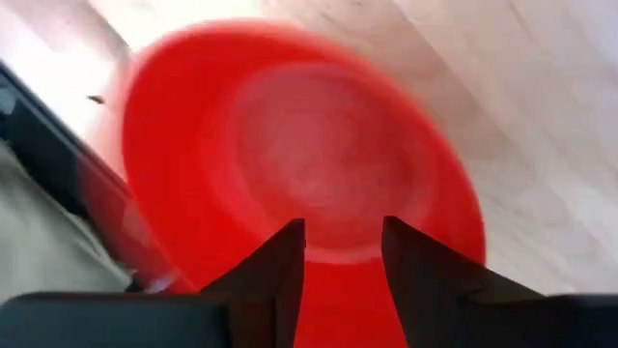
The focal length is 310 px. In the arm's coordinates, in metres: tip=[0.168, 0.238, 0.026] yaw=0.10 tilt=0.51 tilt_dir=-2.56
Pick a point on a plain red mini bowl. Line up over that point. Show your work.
Plain red mini bowl: at (275, 135)
Going straight down, the gripper lands at: (361, 193)
Gap right in the image ≈ -0.037 m
Gap up in the image ≈ 0.018 m
Image right, in the arm's axes = (cos(yaw), sin(yaw)) = (cos(0.10), sin(0.10)) = (0.995, 0.100)
Image up, in the arm's axes = (-sin(yaw), cos(yaw)) = (-0.100, 0.995)
Move = gap right × image right + gap up × image up = -0.037 × (0.995, 0.100) + 0.018 × (-0.100, 0.995) = (-0.039, 0.014) m
Target = tip + move = (0.168, 0.238) + (-0.039, 0.014) = (0.129, 0.252) m
Length of the move = √((-0.039)² + 0.014²) = 0.041 m
Already lined up (within 0.02 m)? 0.041 ≥ 0.02, so no
